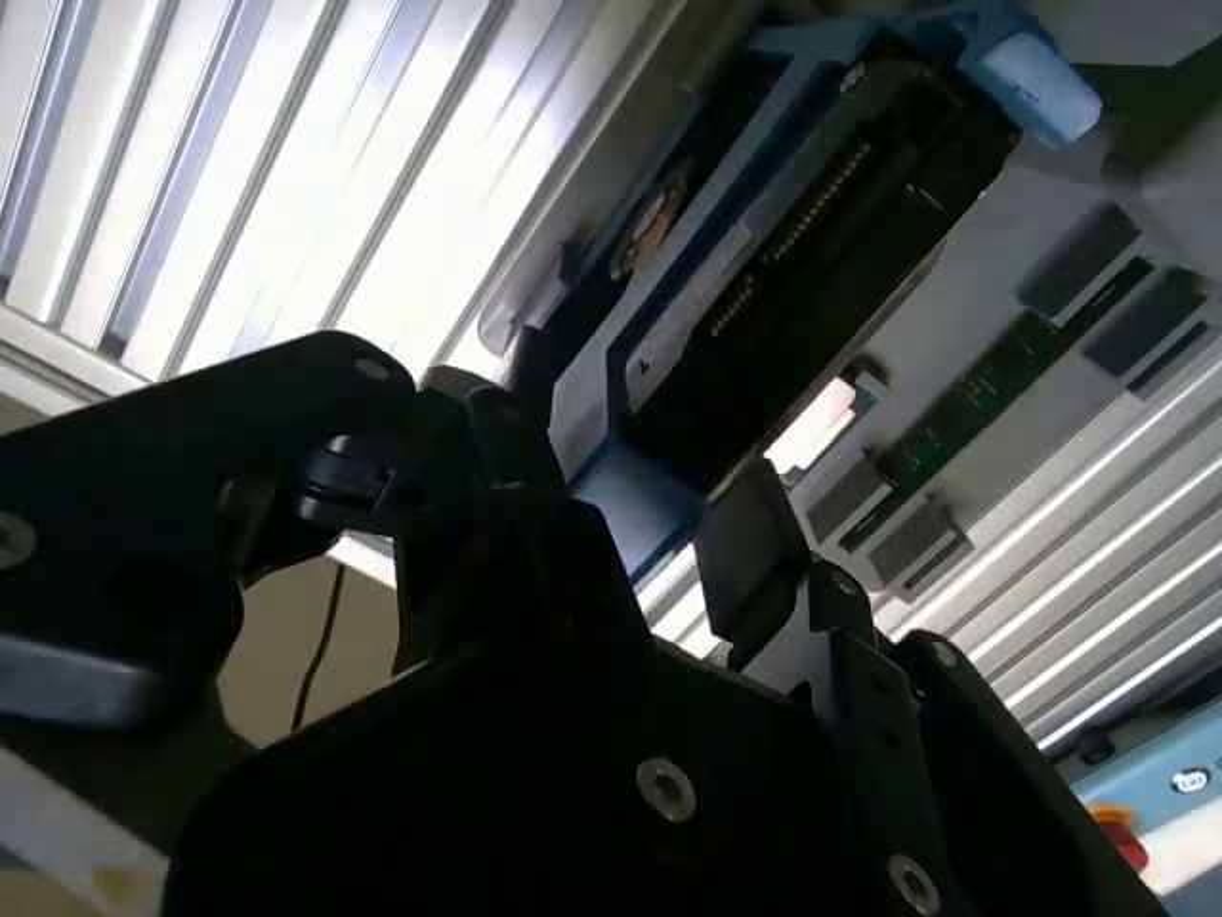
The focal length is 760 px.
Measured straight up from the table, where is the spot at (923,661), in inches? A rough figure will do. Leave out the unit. 7
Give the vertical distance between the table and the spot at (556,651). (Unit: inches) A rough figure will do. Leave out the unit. 8
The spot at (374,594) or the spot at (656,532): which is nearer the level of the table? spot at (374,594)
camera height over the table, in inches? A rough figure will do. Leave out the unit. 10
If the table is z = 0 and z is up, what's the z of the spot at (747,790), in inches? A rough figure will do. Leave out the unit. 8
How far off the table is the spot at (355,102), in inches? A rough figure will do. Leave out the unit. 0
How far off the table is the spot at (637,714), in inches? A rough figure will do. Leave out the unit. 8
